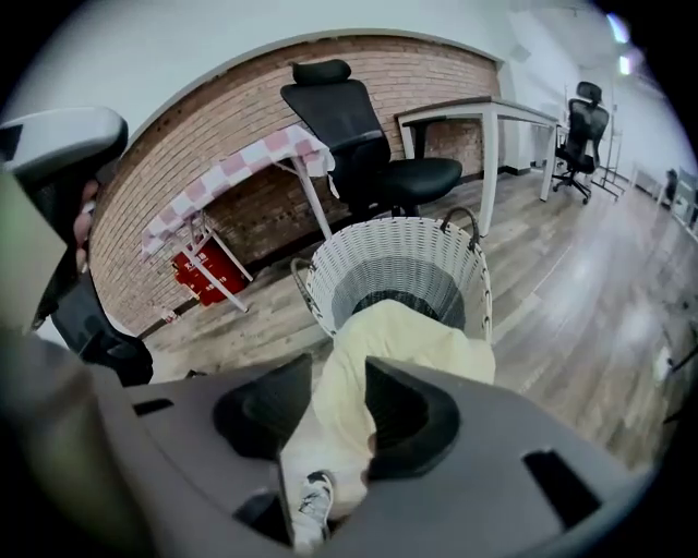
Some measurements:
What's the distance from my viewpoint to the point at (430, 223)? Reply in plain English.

The point at (430, 223) is at a depth of 37.9 centimetres.

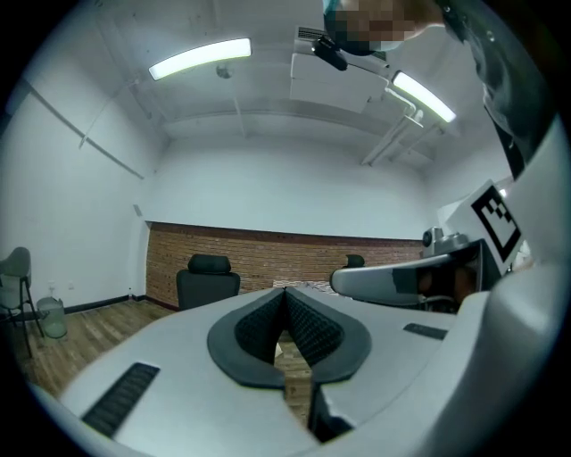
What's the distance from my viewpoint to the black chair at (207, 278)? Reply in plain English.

The black chair at (207, 278) is at a depth of 95.2 centimetres.

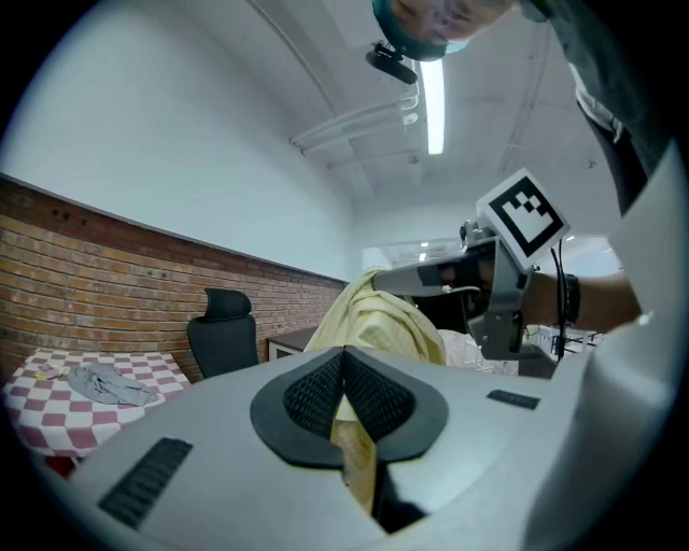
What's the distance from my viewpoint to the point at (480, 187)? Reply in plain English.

The point at (480, 187) is at a depth of 210.5 centimetres.

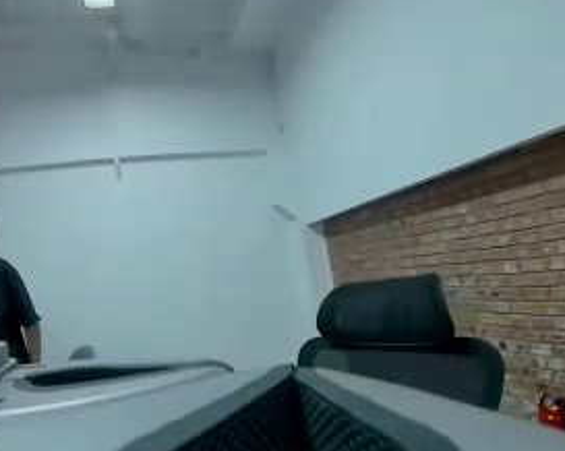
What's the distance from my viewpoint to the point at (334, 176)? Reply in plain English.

The point at (334, 176) is at a depth of 201.9 centimetres.

